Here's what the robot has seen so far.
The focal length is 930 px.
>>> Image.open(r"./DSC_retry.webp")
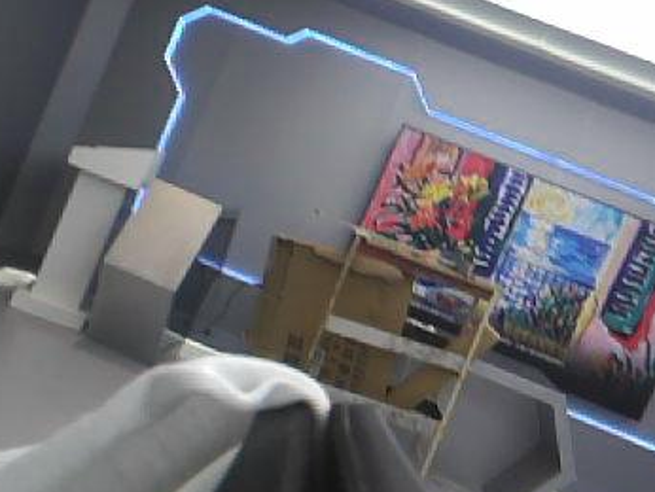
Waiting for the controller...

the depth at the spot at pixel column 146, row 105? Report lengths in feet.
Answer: Approx. 19.4ft.
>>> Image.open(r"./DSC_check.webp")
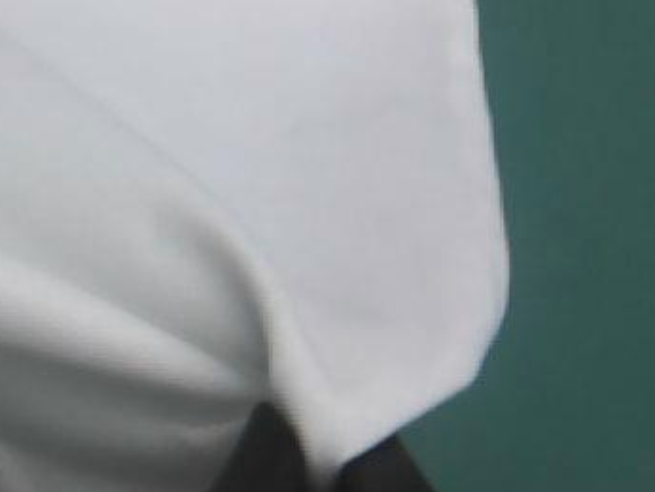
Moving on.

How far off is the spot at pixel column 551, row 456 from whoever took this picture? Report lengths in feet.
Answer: Approx. 1.1ft.
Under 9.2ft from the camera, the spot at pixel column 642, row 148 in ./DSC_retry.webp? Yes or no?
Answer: No.
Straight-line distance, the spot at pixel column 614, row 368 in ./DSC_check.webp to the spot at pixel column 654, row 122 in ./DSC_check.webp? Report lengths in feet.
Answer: Approx. 0.3ft.
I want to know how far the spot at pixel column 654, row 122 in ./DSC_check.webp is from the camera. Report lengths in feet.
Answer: Approx. 1.2ft.
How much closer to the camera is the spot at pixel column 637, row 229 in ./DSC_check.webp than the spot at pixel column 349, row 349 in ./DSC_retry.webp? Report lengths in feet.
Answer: 13.9ft.
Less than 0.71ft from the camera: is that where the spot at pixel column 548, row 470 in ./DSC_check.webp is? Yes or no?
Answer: No.
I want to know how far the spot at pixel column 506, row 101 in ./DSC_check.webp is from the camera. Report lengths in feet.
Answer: Approx. 1.2ft.
